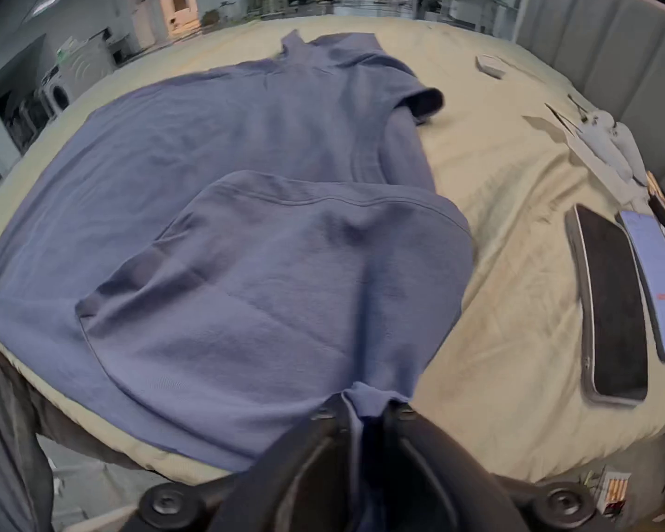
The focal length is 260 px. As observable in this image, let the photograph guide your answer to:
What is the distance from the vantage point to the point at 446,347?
125 millimetres

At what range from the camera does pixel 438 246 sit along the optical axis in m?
0.14

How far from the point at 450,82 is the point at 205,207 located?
0.35 meters

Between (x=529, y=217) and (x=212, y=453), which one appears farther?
(x=529, y=217)

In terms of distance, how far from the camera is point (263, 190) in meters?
0.17

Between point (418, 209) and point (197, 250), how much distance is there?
13.1cm

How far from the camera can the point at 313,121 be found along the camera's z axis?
23.0cm

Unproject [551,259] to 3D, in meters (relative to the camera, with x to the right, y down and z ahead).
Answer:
(0.158, -0.008, 0.147)

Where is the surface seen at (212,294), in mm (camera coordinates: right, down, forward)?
(-69, 15, 142)

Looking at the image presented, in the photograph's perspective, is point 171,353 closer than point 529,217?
Yes

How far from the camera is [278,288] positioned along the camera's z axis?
0.14 m

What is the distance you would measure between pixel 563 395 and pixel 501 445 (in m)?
0.05

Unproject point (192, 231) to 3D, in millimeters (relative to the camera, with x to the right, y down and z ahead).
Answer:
(-90, -23, 156)

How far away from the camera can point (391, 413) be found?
0.260 ft

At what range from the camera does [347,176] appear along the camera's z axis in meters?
0.19

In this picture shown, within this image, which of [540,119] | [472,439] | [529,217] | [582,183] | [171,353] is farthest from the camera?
[540,119]

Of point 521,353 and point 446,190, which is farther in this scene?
point 446,190

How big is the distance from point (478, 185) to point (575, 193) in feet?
0.41

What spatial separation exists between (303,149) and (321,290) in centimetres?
13.1

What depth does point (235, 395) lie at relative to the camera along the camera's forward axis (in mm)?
115

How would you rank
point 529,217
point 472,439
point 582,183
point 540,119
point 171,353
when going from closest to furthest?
point 472,439 < point 171,353 < point 529,217 < point 582,183 < point 540,119

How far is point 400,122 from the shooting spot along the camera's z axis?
207 mm

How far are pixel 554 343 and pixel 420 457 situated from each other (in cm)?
12.9
